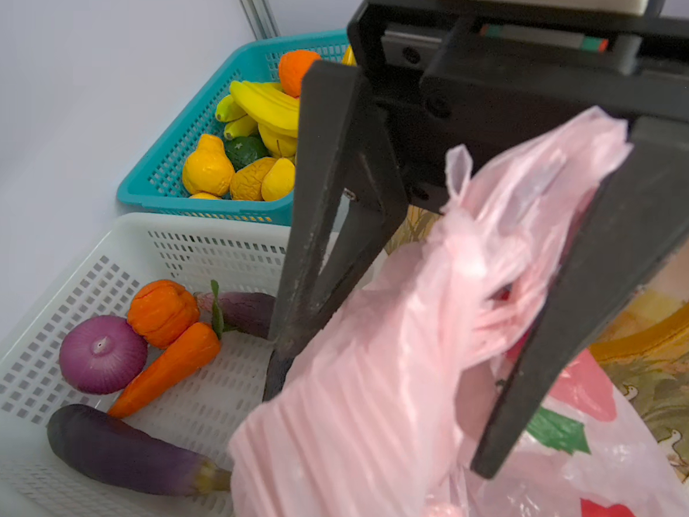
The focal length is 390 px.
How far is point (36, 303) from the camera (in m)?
0.40
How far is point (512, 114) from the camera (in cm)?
9.7
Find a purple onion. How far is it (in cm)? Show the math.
Location: (101, 358)
Edge pixels: (74, 327), (127, 383)
Apparent size = sqrt((127 - 74)^2 + (383 - 327)^2) = 77 px
True size ≈ 7.2 cm
Depth = focal length * true size / apparent size = 390 * 7.2 / 77 = 36.5 cm
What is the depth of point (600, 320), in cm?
7.9
